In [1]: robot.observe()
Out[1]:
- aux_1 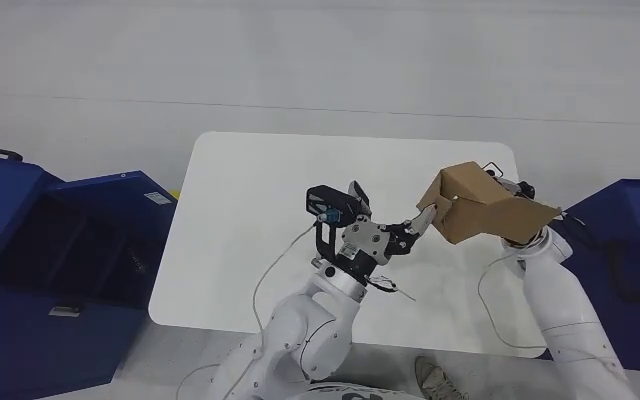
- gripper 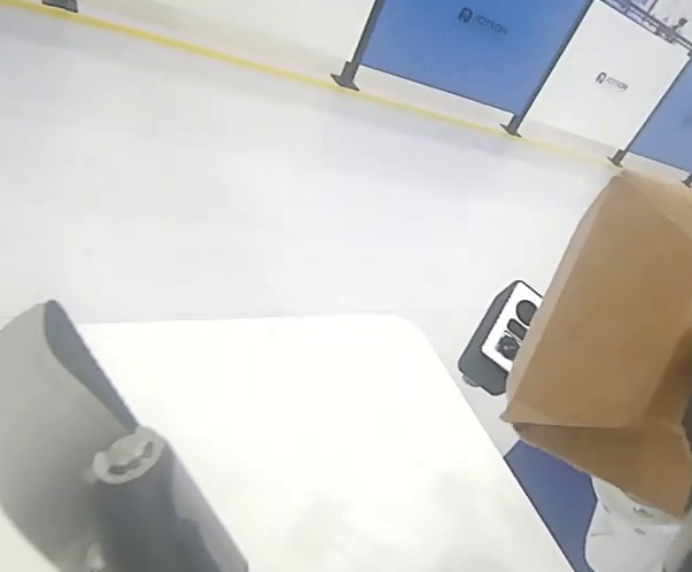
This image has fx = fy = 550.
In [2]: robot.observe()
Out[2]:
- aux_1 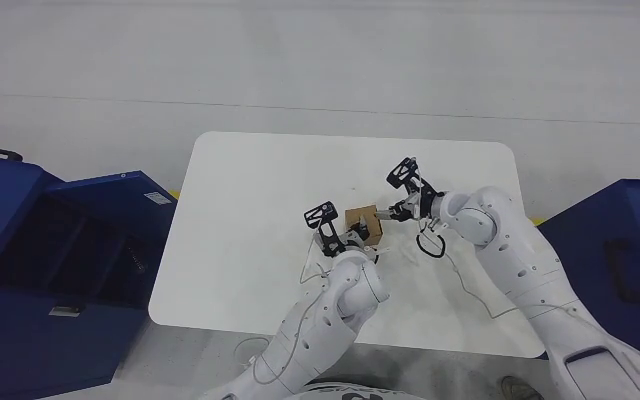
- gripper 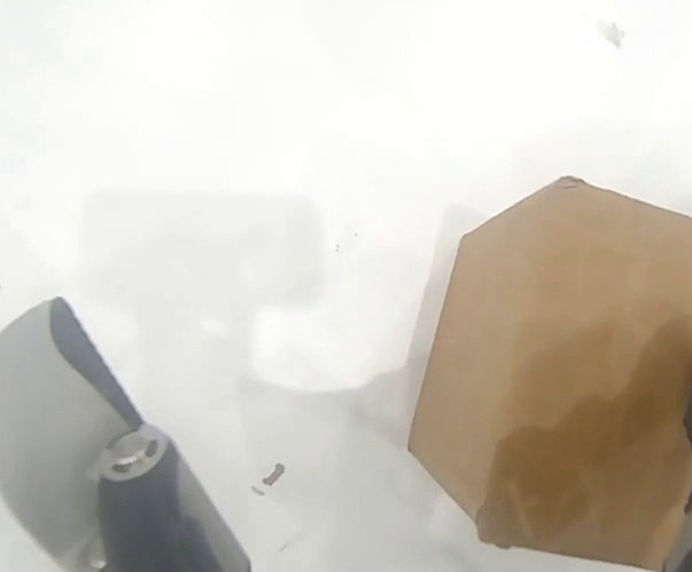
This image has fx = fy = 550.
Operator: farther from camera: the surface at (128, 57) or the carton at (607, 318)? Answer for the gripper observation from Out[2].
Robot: The surface at (128, 57).
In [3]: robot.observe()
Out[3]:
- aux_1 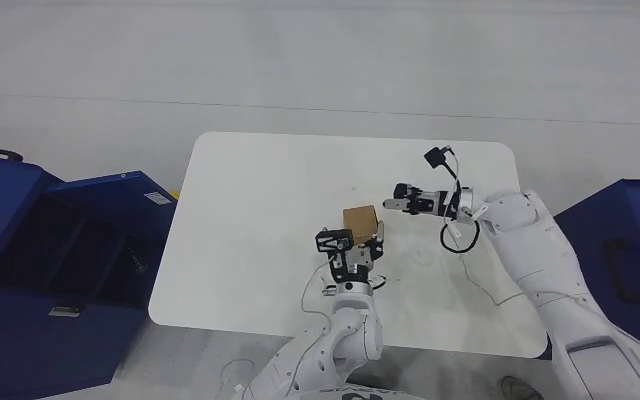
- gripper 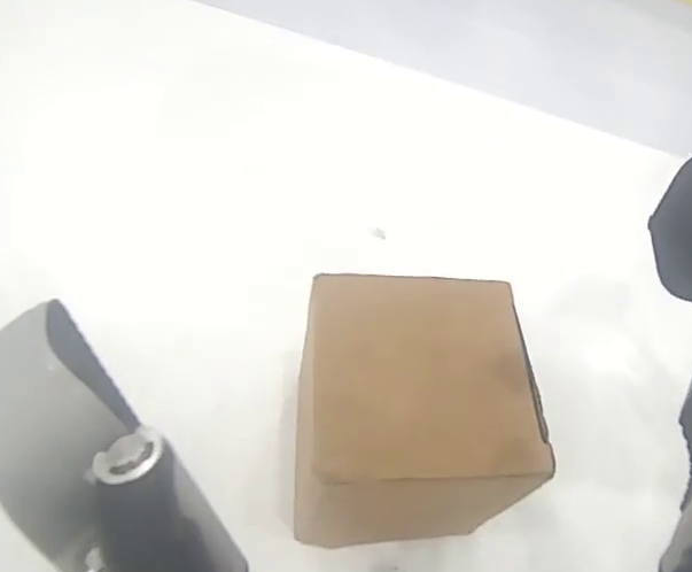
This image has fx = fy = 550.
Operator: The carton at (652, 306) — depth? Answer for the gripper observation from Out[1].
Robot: 0.13 metres.
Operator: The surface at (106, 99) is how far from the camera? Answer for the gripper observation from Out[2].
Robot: 0.19 metres.
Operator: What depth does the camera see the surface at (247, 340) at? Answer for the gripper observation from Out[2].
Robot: 0.19 metres.
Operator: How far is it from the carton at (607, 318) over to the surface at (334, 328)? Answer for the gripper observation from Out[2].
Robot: 0.10 metres.
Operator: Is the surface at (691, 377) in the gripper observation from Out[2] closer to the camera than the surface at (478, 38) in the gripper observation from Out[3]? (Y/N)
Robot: Y.
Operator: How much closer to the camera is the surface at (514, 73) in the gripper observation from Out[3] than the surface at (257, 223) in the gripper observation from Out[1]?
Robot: 0.28 metres.
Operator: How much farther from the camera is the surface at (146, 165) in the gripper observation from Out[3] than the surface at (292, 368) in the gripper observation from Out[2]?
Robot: 0.15 metres.
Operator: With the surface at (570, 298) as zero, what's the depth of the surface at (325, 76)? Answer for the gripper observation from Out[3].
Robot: 0.09 metres.
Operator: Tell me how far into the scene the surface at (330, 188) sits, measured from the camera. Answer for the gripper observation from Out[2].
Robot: 0.19 metres.
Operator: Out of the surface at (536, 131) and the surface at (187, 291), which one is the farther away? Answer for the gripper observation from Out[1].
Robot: The surface at (536, 131).
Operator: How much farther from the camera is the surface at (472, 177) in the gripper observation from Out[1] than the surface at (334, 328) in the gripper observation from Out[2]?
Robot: 2.92 metres.
